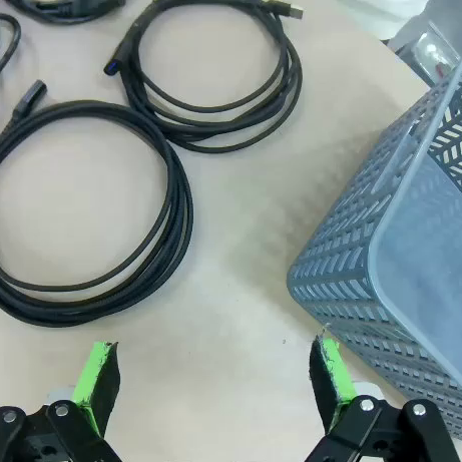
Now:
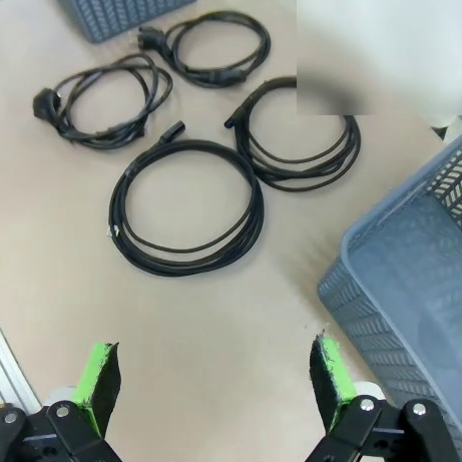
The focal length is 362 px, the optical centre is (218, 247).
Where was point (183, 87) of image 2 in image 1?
[37, 31]
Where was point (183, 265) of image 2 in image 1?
[94, 300]
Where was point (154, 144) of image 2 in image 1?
[7, 125]
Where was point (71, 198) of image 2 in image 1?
out of view
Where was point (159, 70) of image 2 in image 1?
[1, 16]
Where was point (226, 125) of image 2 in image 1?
[108, 71]
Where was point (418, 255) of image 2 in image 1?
[401, 207]
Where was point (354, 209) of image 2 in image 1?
[313, 162]
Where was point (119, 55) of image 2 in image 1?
out of view
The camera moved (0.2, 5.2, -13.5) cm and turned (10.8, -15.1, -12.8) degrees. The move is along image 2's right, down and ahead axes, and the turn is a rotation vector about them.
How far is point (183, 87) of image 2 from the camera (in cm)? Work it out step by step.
Match in image 1: (37, 31)
Lens distortion: too large to triangulate
Depth: about 45.1 cm
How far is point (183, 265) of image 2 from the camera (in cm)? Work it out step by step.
Match in image 1: (94, 300)
Lens distortion: too large to triangulate
Depth: about 37.0 cm
